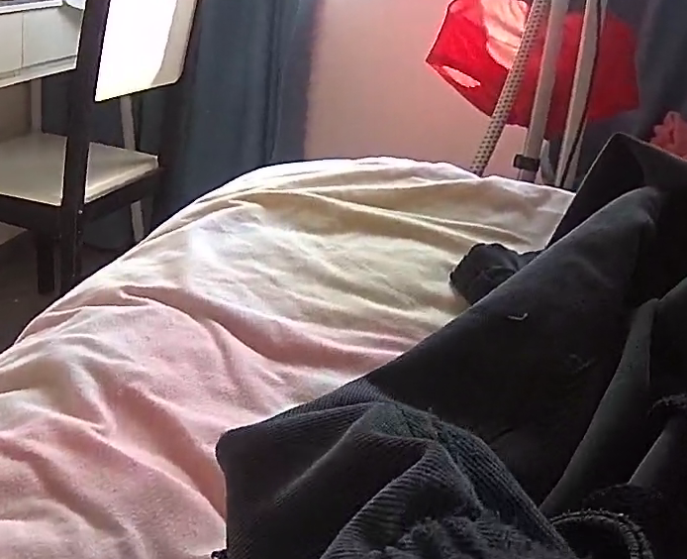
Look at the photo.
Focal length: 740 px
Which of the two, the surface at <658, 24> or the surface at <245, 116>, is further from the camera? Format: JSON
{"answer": "surface at <245, 116>"}
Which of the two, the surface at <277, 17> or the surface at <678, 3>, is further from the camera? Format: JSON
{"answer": "surface at <277, 17>"}
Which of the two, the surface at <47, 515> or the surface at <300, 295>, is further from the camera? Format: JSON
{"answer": "surface at <300, 295>"}
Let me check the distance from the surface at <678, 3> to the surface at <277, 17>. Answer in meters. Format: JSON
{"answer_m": 1.00}
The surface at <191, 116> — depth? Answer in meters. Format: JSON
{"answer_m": 1.97}
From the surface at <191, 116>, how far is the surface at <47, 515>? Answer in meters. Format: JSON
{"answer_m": 1.81}
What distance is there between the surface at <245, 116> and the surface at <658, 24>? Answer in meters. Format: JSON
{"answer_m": 1.08}
